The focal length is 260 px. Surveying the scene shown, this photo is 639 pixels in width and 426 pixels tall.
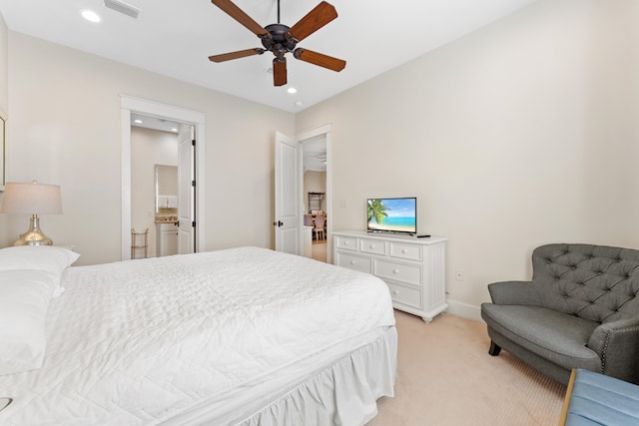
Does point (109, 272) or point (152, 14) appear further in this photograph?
point (152, 14)

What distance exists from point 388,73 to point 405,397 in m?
3.40

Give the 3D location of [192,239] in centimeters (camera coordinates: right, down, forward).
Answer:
(-178, 38, 368)

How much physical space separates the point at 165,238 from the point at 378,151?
415cm

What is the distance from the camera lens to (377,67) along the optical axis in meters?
3.25

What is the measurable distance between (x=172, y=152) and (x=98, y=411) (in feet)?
18.9

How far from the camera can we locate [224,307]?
1.17 metres

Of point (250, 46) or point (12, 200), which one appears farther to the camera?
point (250, 46)

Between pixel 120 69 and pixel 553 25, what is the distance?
4337 millimetres

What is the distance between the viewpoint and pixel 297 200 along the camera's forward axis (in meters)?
4.43

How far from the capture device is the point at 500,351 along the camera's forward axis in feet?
6.75

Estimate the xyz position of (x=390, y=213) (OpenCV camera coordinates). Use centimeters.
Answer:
(86, 0, 319)

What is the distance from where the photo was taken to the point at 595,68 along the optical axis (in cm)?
202

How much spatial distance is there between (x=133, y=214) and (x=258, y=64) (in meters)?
3.90

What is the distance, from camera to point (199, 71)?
10.8ft

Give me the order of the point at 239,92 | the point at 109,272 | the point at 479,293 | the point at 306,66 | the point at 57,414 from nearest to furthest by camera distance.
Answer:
the point at 57,414 < the point at 109,272 < the point at 479,293 < the point at 306,66 < the point at 239,92

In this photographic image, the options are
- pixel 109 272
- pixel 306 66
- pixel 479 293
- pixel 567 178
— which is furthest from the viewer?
pixel 306 66

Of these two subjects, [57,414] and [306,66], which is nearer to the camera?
[57,414]

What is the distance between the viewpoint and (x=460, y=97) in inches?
107

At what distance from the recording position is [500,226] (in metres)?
2.48

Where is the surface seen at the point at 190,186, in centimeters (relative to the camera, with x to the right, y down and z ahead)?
(-184, -38, 376)

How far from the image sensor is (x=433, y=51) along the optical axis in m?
2.91

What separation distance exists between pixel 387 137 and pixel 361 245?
144 centimetres
